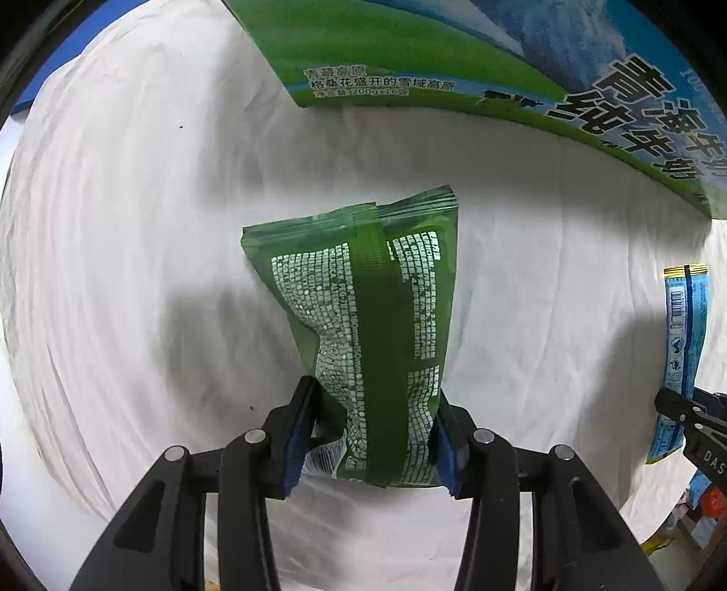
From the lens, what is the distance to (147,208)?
10.3 centimetres

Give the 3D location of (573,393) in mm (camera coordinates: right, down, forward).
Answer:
(97, 44, 96)

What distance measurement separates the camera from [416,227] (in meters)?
0.077

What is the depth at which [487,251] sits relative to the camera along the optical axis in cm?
9.5

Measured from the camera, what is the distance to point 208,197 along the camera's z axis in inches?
3.96

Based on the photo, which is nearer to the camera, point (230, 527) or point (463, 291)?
point (230, 527)

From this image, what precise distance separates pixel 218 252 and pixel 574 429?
0.184 m

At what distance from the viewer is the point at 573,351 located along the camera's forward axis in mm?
95

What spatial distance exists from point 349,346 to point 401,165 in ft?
0.220

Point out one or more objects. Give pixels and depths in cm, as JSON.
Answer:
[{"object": "white-sheeted tabletop", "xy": [135, 226], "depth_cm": 10.5}, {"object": "green packet", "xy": [364, 295], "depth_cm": 7.5}]

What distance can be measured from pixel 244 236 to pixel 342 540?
0.164 m

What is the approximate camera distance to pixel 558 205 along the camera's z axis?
0.297 ft

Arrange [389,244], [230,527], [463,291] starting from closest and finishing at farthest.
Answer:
[230,527], [389,244], [463,291]

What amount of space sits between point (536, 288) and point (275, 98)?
0.134 meters

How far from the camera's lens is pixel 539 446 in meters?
0.100

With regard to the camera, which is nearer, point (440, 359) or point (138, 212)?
point (440, 359)

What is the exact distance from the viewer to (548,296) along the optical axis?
0.309 feet

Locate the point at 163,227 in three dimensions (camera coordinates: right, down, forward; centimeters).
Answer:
(-9.3, -3.3, 10.3)
